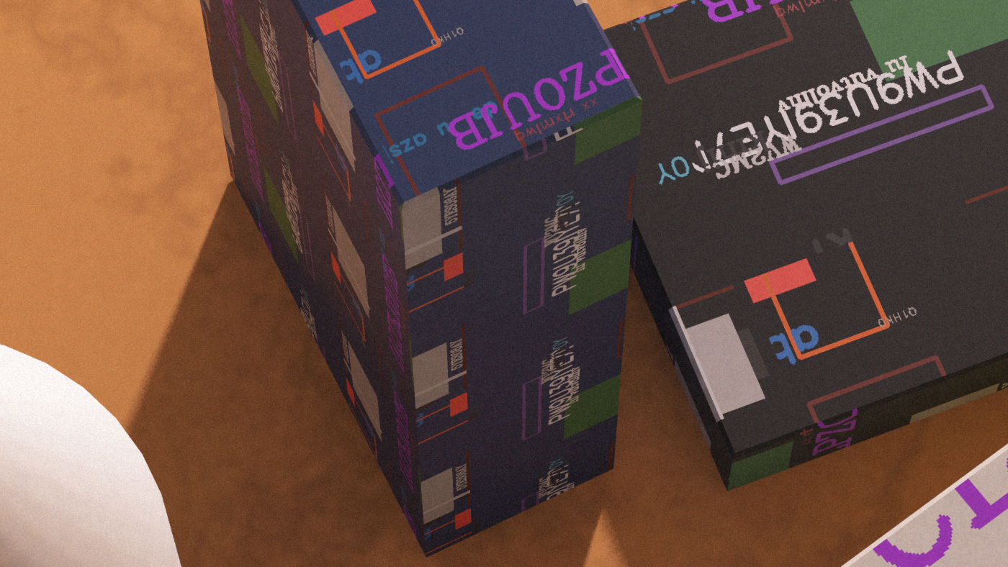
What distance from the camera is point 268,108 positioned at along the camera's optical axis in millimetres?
654

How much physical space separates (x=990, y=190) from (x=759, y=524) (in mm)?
78

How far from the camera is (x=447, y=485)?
27.21 inches

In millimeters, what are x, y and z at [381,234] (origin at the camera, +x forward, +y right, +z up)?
(593, -19, 8)

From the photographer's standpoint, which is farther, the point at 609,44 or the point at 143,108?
the point at 143,108

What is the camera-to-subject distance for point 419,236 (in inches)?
22.65

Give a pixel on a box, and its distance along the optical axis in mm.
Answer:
[446, 229], 578 mm

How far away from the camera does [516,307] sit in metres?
0.624

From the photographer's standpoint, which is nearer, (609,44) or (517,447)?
(609,44)

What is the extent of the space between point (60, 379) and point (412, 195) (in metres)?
0.062

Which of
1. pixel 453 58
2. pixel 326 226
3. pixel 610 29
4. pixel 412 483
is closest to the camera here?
pixel 453 58

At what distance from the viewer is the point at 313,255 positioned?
68.5 centimetres

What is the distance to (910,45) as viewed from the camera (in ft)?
2.432

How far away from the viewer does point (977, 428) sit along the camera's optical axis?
73.5 cm

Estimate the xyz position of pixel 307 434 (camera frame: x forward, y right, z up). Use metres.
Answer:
(0.735, -0.038, -0.029)

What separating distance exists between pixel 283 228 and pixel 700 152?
0.274ft

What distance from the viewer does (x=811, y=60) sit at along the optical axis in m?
0.740

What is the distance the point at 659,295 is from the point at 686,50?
50 mm
